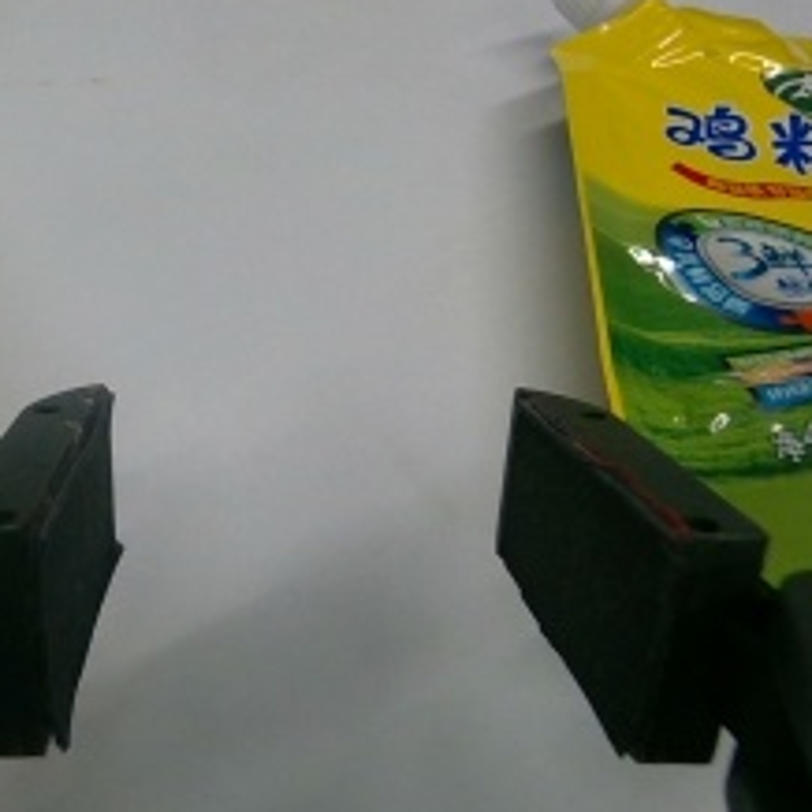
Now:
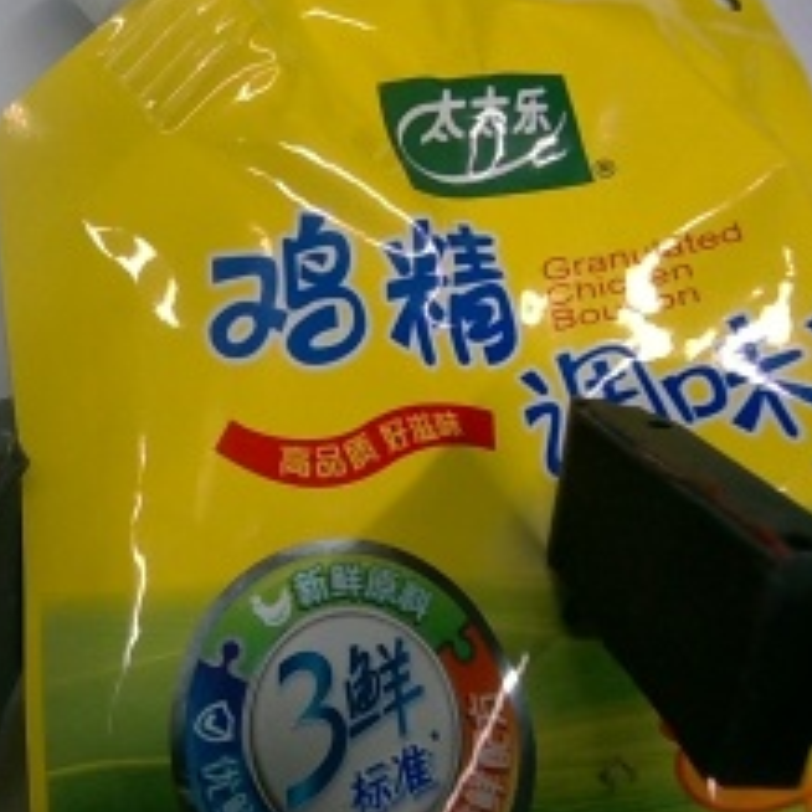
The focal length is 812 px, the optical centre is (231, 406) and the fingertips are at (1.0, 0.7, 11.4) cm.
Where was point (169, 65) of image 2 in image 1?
[637, 44]
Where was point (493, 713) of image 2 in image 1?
out of view
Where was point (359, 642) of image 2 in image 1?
[767, 242]
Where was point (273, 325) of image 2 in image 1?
[699, 140]
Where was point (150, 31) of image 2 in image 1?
[626, 32]
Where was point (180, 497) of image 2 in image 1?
[650, 176]
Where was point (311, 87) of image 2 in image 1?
[718, 64]
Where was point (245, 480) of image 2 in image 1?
[687, 181]
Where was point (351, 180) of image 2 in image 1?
[747, 97]
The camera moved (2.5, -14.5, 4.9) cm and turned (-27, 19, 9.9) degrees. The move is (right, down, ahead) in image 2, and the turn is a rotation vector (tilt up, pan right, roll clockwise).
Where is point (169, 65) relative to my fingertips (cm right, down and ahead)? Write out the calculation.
Match in image 1: (637, 44)
Lens distortion: small
With the camera's turn undone = (637, 44) rotated by (27, -19, -9.9) degrees = (312, -577)
Disparity in y = -577 − 65 = -642 px
Pixels from centre = -577 − 406 = -983 px
Depth = (focal length × move down − pixels from centre × move ahead) ÷ disparity = (812 × (-14.5) − (-983) × 4.9) ÷ (-642) = (-11774 − (-4816.7)) ÷ (-642) = -6957.3 ÷ (-642) = 10.8 cm
Right of the camera = (x − centre x) × depth ÷ focal length = (169 − 231) × 10.8 ÷ 812 = -0.8 cm
Down from the camera = (y − centre y) × depth ÷ focal length = (65 − 406) × 10.8 ÷ 812 = -4.5 cm
Offset = (right, down, depth) − fingertips = (-0.8, -4.5, 10.8) − (1.0, 0.7, 11.4) = (-1.8, -5.2, -0.6) cm
Between the fingers? no
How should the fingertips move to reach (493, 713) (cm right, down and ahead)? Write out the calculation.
Match in image 1: out of view, so can't triangulate
Estimated depth ≈ 9.4 cm
Right of the camera = (x − centre x) × depth ÷ focal length = (493 − 231) × 9.4 ÷ 812 = 3.0 cm
Down from the camera = (y − centre y) × depth ÷ focal length = (713 − 406) × 9.4 ÷ 812 = 3.6 cm
Offset = (right, down, depth) − fingertips = (3.0, 3.6, 9.4) − (1.0, 0.7, 11.4) = (2.0, 2.9, -2.0) cm
Between the fingers? no
